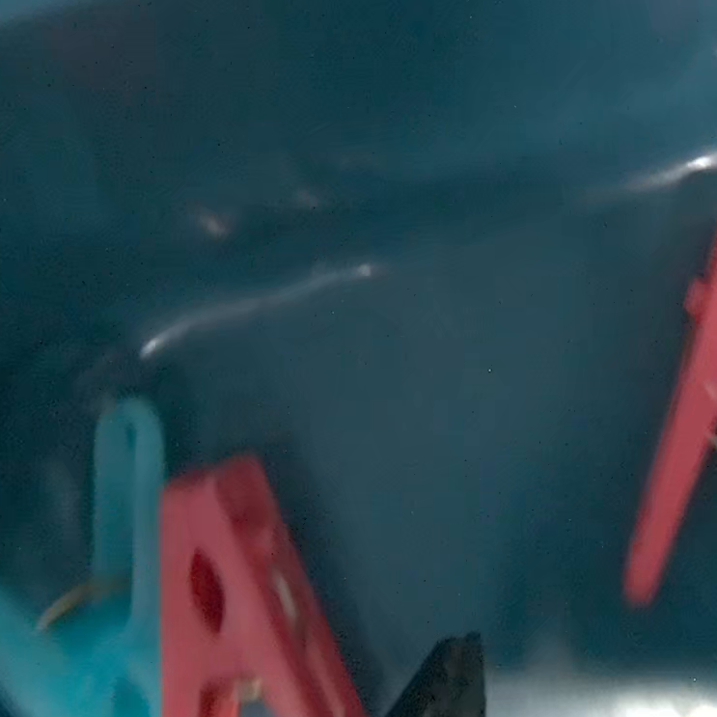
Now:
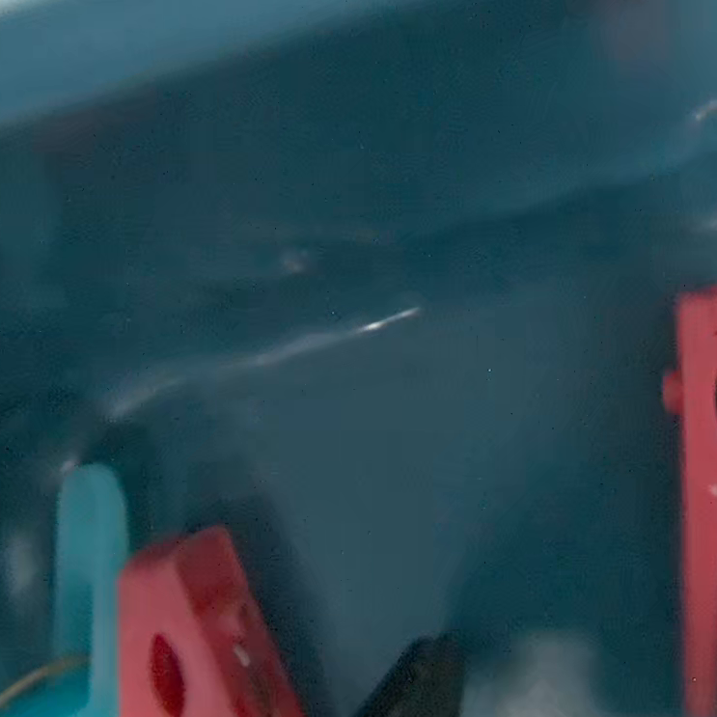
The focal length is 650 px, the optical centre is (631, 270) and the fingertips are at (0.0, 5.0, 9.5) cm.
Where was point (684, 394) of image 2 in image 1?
[710, 301]
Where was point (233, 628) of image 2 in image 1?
[267, 549]
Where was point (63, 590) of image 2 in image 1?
[102, 513]
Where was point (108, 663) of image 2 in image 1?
[149, 581]
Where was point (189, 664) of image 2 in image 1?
[227, 580]
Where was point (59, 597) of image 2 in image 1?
[99, 520]
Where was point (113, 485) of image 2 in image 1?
[149, 413]
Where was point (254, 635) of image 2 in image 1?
[286, 558]
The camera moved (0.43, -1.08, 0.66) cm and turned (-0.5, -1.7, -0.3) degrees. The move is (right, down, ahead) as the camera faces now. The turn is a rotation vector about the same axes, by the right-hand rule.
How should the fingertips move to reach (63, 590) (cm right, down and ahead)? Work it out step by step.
Match in image 1: (102, 513)
Lens distortion: small
Without the rotation = (102, 513) rotated by (0.5, 1.7, 0.3) degrees = (134, 498)
Shift in y = 498 − 590 = -92 px
Pixels from centre = 498 − 270 = 228 px
Depth = (focal length × move down − pixels from centre × move ahead) ÷ shift = (650 × (-1.08) − 228 × 0.66) ÷ (-92) = (-702 − 150.48) ÷ (-92) = -852.48 ÷ (-92) = 9.3 cm
Right of the camera ≈ -8.1 cm
Down from the camera ≈ 4.3 cm
From the fingertips = (right, down, depth) − fingertips = (-8.1, 4.3, 9.3) − (0.0, 5.0, 9.5) = (-8.1, -0.7, -0.2) cm
If I closed now, would that point be between the fingertips? no
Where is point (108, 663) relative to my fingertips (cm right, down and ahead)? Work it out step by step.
Match in image 1: (149, 581)
Lens distortion: small
Without the rotation = (149, 581) rotated by (0.5, 1.7, 0.3) degrees = (179, 565)
Shift in y = 565 − 663 = -98 px
Pixels from centre = 565 − 270 = 295 px
Depth = (focal length × move down − pixels from centre × move ahead) ÷ shift = (650 × (-1.08) − 295 × 0.66) ÷ (-98) = (-702 − 194.7) ÷ (-98) = -896.7 ÷ (-98) = 9.2 cm
Right of the camera ≈ -7.4 cm
Down from the camera ≈ 5.2 cm
From the fingertips = (right, down, depth) − fingertips = (-7.4, 5.2, 9.2) − (0.0, 5.0, 9.5) = (-7.4, 0.2, -0.3) cm
If I closed now, would that point be between the fingertips? no
